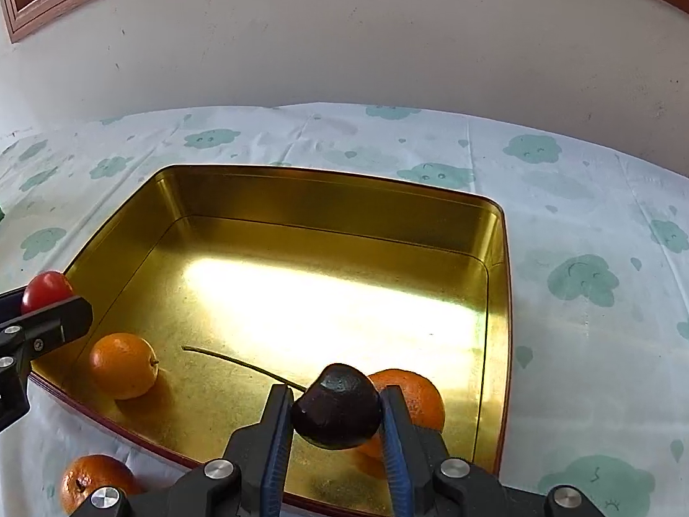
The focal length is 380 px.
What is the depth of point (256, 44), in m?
0.47
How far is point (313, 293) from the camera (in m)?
0.23
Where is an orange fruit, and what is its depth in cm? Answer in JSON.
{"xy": [121, 360], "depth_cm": 16.9}
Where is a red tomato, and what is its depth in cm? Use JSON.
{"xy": [49, 288], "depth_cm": 14.1}
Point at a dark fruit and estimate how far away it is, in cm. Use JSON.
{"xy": [338, 411], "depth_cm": 10.7}
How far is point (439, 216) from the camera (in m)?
0.22
